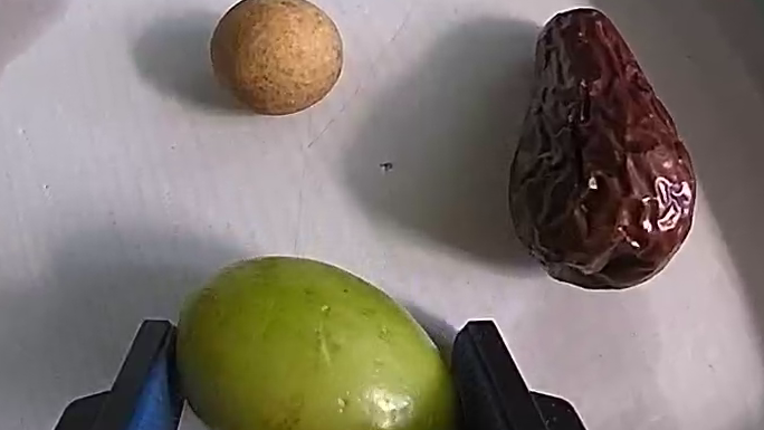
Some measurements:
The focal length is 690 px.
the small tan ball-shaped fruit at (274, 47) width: 0.026 m
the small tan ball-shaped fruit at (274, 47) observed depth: 0.130 m
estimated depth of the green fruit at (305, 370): 0.095 m
